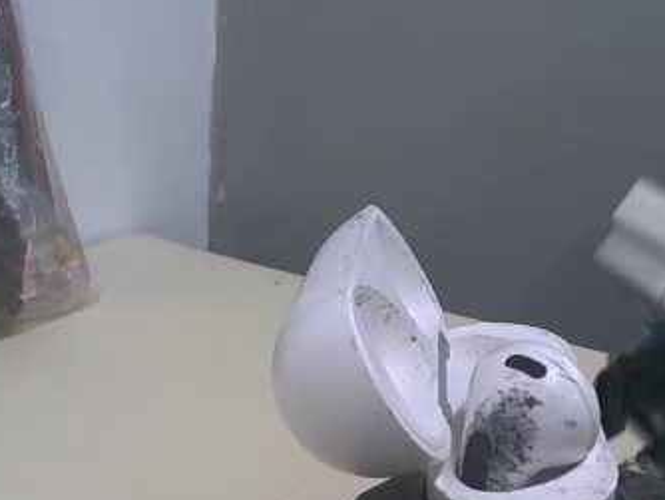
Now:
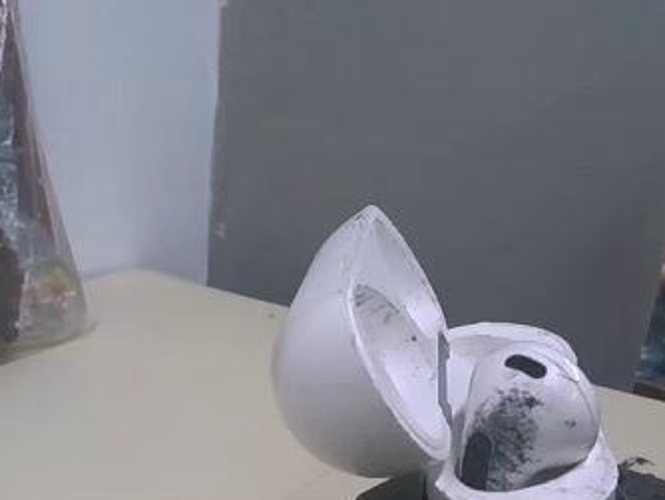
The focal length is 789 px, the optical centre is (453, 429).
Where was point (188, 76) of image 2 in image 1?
[184, 33]
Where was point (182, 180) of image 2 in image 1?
[180, 142]
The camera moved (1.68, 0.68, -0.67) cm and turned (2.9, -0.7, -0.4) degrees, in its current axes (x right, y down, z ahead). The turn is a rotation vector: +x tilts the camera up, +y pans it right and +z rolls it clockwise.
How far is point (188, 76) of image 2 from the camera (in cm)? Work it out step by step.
Match in image 1: (184, 33)
Lens distortion: small
With the camera's turn undone = (184, 33) rotated by (-2.9, 0.7, 0.4) degrees = (203, 81)
Parallax in x = 203 - 188 = 15 px
Pixels from centre = 203 - 453 = -250 px
Depth = (focal length * move right - pixels from centre * move ahead) / parallax = (789 * 1.68 - (-250) * (-0.67)) / 15 = (1325.52 - 167.5) / 15 = 1158.02 / 15 = 77.2 cm
